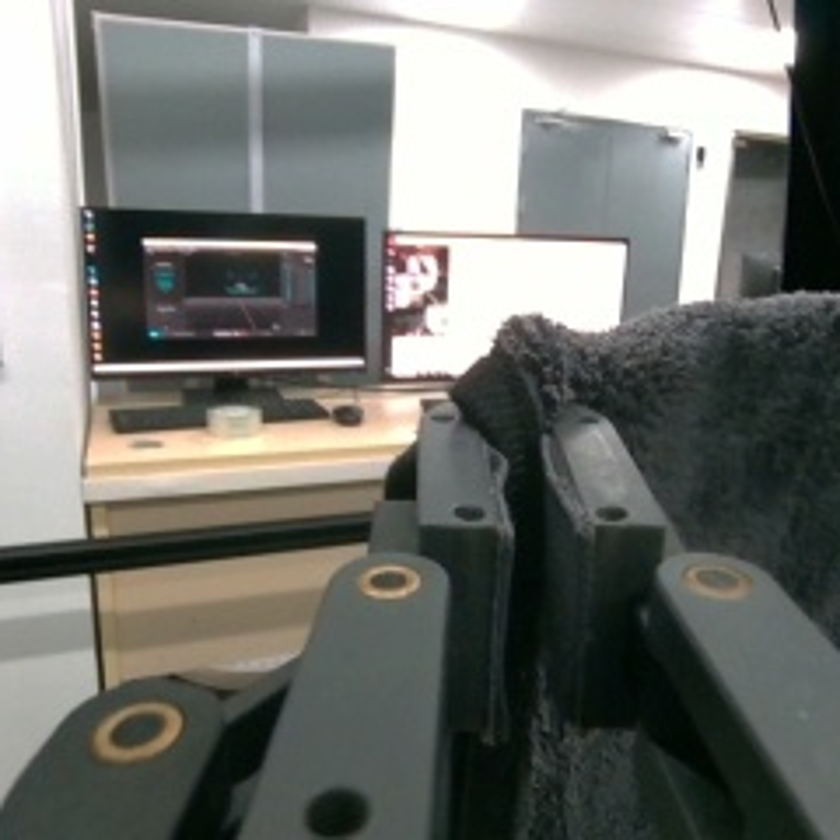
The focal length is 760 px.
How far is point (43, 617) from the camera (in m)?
1.264
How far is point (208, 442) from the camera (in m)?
1.396
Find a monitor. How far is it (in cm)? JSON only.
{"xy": [463, 278], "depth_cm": 181.4}
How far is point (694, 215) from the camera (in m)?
5.610
